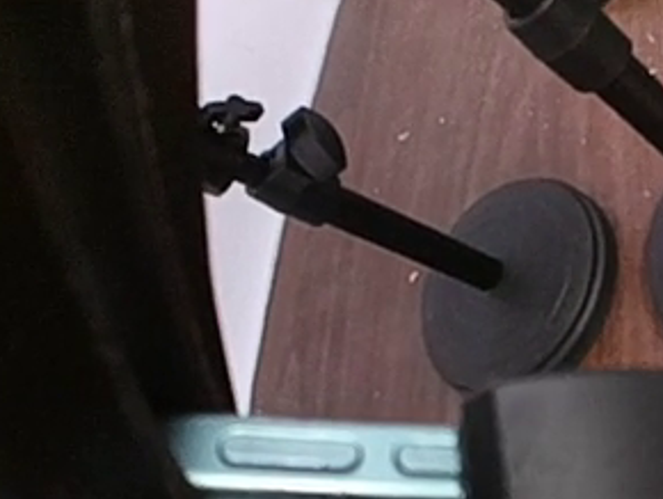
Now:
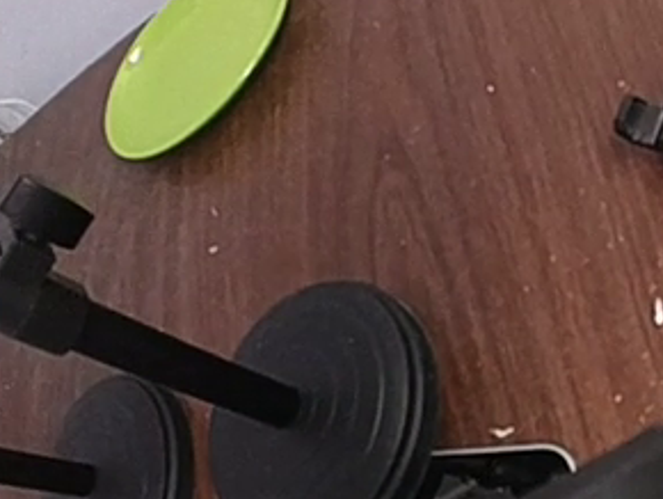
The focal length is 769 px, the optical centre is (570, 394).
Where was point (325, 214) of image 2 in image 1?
out of view
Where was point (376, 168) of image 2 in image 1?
out of view
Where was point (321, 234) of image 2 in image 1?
out of view
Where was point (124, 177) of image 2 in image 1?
hidden
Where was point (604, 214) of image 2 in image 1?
out of view
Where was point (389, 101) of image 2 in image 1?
out of view
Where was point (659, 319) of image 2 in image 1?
out of view
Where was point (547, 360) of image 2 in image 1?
out of view
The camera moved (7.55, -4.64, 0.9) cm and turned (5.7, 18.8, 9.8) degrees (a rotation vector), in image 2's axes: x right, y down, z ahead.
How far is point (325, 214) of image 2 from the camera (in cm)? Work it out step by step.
Match in image 1: out of view, so can't triangulate
Depth ≈ 33.1 cm
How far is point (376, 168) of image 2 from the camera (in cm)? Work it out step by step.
Match in image 1: out of view, so can't triangulate
Depth ≈ 32.7 cm
